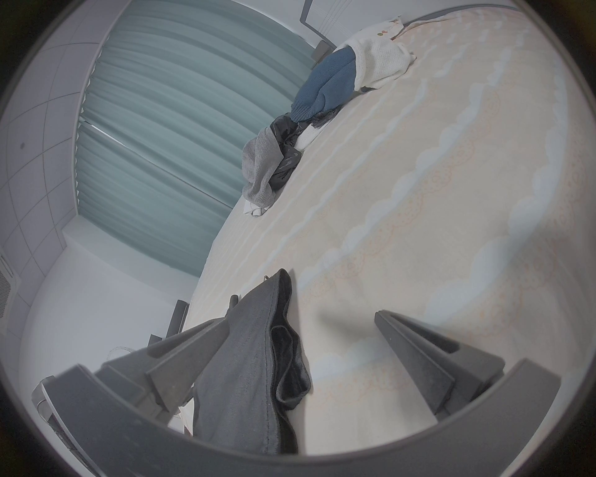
Input: dist point (388, 159) to point (418, 318)? Give it in inches. Roughly is fine.
Output: 5
Input: dist point (228, 155) to point (304, 202)? Give it in inches. Roughly is fine.
Output: 58
Input: dist point (237, 293) to point (309, 284)? Give it in inches. Roughly is fine.
Output: 8
Input: Camera-to-point (304, 202) range? Give it in inches. Roughly is fine.
Output: 9
Input: which one is more distant point (388, 159) or point (418, 318)
Output: point (388, 159)
Input: Say which is nearer to the lens: point (237, 293) or point (309, 284).
Output: point (309, 284)
Input: between point (426, 271) and point (228, 155) which is further from camera
Output: point (228, 155)
